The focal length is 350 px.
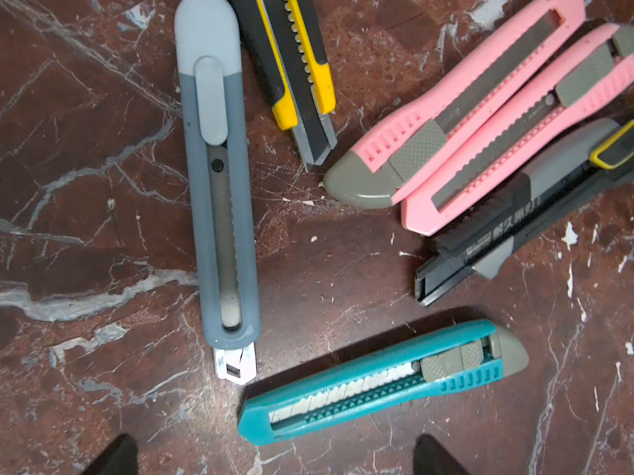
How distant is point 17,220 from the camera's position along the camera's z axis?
5.70 inches

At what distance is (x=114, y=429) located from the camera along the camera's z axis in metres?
0.16

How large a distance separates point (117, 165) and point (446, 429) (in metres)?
0.22

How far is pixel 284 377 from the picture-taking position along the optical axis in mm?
182

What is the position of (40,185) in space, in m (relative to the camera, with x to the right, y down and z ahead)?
(-0.124, -0.022, 0.147)

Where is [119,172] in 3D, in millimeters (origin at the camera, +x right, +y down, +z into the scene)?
(-92, -28, 155)

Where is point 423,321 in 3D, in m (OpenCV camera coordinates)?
(0.058, 0.044, 0.201)

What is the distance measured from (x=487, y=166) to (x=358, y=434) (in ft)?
0.50

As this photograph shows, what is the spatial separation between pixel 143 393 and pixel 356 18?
202mm

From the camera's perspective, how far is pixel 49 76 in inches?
5.73

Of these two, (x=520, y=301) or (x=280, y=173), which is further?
(x=520, y=301)

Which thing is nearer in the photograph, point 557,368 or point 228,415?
point 228,415

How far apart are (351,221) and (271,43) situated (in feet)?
0.28

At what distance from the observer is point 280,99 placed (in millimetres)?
160

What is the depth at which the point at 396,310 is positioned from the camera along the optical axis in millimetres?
197

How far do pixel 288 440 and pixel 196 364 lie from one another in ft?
0.21

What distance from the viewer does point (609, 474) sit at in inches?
9.47

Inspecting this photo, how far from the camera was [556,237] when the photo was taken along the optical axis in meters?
0.22

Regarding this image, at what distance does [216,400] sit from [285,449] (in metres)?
0.05

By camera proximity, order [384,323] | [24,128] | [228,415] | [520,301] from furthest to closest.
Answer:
[520,301] → [384,323] → [228,415] → [24,128]

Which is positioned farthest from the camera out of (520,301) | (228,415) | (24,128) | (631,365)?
(631,365)

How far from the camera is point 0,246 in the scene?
14.3 cm
